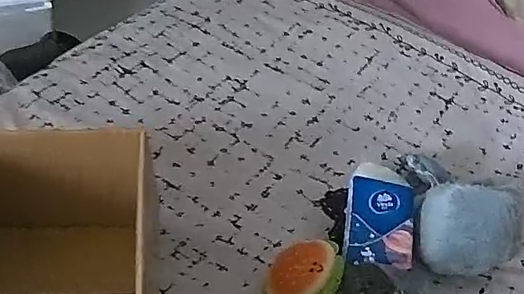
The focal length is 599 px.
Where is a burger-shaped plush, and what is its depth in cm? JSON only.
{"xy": [304, 277], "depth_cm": 39.7}
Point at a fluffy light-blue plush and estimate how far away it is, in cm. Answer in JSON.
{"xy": [468, 229], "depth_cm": 40.8}
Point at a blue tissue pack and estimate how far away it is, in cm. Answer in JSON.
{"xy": [378, 221], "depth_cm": 43.5}
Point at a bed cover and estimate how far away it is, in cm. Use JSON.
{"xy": [260, 89], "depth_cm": 58.2}
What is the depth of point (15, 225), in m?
0.422
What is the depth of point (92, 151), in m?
0.392
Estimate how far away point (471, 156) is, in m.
0.563
